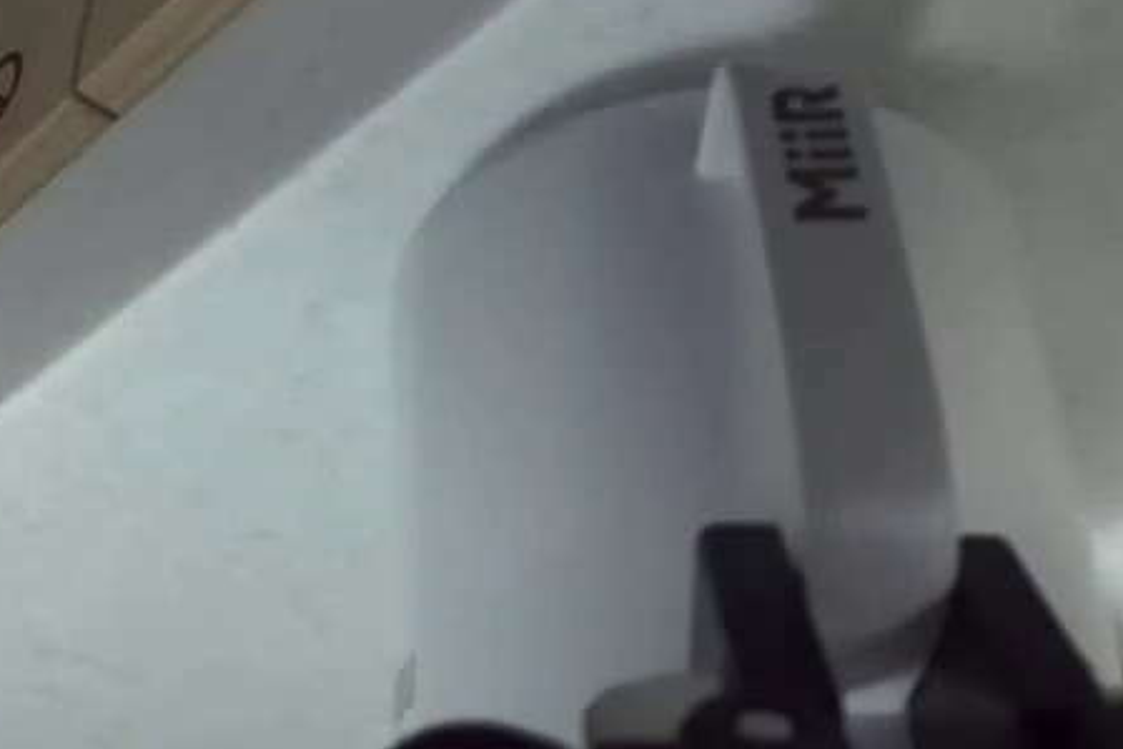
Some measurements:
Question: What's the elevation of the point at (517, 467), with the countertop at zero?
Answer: Its height is 5.5 cm.

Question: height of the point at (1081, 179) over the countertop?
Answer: It's 0.0 cm up.

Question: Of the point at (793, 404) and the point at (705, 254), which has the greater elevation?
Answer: It's the point at (793, 404).

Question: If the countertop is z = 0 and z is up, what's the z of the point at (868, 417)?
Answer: It's 6.9 cm up.

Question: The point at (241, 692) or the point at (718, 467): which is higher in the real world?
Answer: The point at (718, 467) is higher.

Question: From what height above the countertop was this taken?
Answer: It's 16.9 cm up.

